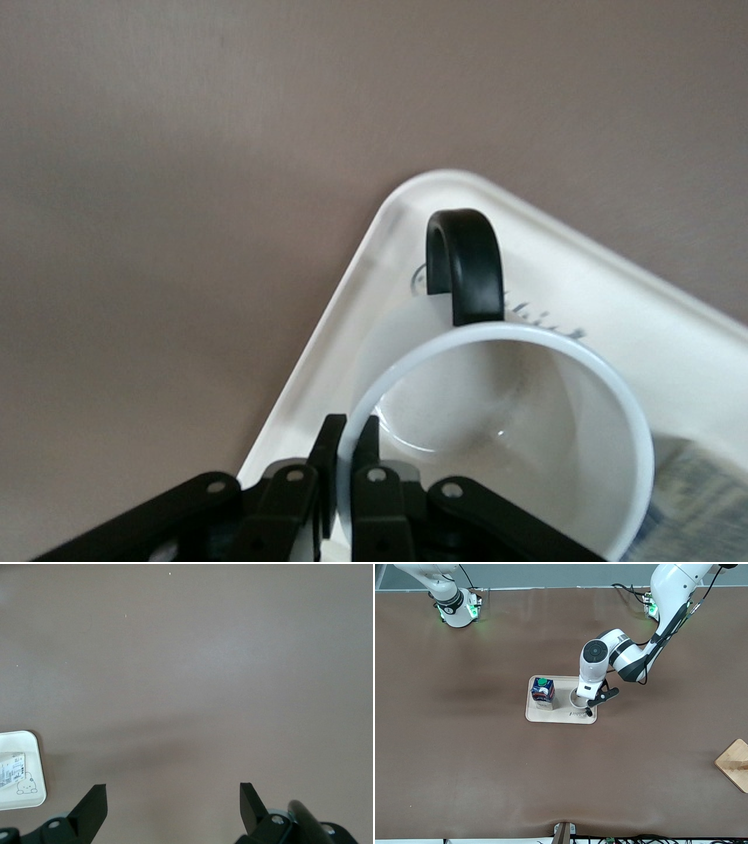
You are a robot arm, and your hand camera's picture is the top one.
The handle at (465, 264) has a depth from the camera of 13.0 cm.
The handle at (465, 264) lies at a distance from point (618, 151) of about 12.8 cm.
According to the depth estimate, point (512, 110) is 20.8 cm from the camera.
